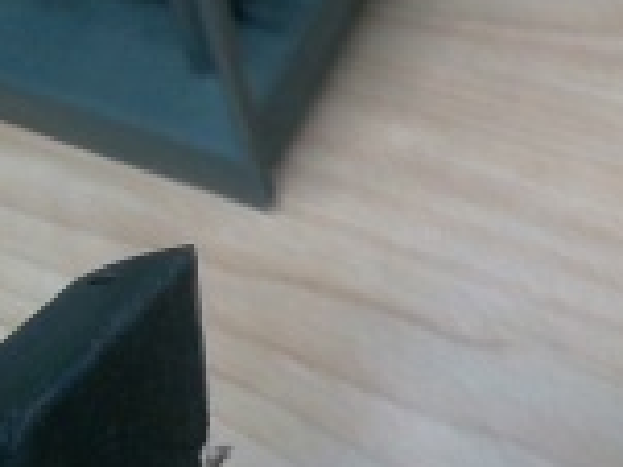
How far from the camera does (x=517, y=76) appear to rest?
0.635ft

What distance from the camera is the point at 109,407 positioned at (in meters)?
0.08

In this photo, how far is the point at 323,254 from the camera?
17.1 cm

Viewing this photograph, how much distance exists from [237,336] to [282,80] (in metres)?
0.05

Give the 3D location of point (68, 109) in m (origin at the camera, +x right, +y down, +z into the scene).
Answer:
(-0.048, -0.025, 0.192)

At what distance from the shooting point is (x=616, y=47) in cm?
19.4

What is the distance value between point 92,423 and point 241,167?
10.3cm

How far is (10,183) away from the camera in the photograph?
0.20 metres

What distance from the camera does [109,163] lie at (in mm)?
197

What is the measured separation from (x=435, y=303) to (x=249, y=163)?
0.04 metres

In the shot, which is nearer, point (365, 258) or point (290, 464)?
point (290, 464)

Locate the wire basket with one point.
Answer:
[109, 55]

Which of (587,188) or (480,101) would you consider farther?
(480,101)

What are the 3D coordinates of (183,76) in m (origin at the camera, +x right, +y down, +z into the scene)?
(-0.024, -0.031, 0.184)

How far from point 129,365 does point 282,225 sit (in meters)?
0.10

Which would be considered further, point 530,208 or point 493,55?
point 493,55

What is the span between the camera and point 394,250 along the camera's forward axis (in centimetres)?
16.9

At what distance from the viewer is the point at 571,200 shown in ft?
0.55
